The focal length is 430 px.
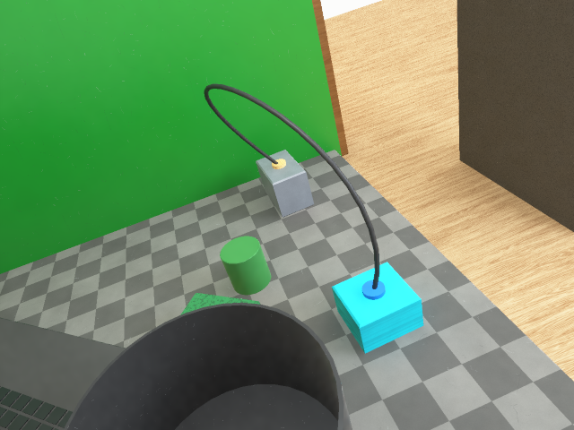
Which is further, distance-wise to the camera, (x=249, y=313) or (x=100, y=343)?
(x=100, y=343)

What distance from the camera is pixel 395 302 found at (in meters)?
0.42

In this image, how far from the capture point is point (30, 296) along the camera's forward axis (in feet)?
2.13

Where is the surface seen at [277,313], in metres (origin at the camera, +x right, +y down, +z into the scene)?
(-0.008, 0.080, 0.351)

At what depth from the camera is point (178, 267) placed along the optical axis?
0.62 meters

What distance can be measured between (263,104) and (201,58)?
289 millimetres

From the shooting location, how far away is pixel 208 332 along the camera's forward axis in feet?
1.27

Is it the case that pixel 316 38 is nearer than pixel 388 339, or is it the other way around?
pixel 388 339

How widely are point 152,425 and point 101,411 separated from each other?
0.06 m

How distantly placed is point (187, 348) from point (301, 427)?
12.3 cm

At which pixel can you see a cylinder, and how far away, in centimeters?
(246,265), 51.3 centimeters

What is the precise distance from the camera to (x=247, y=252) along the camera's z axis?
52.1 centimetres

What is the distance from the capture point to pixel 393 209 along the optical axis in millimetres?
610

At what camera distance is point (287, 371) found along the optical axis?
401 millimetres

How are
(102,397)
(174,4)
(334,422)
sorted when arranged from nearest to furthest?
1. (102,397)
2. (334,422)
3. (174,4)

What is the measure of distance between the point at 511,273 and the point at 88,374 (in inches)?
47.75

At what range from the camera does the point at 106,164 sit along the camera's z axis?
0.69 metres

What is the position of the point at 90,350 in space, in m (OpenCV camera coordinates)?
(-0.232, 0.160, 0.512)
